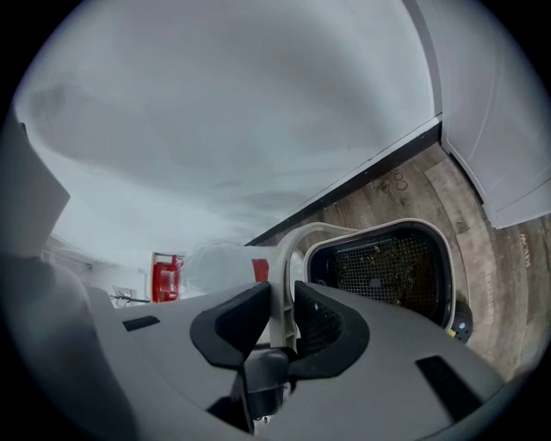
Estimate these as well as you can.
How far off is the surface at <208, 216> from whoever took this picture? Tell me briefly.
About 18 inches.
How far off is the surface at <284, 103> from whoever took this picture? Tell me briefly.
About 6 inches.
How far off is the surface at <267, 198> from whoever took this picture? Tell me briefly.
About 16 inches.
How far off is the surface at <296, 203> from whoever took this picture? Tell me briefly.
About 17 inches.
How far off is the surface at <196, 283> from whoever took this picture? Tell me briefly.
About 11 inches.
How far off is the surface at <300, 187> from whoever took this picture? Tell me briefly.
About 14 inches.
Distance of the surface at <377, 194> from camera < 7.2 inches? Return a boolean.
false
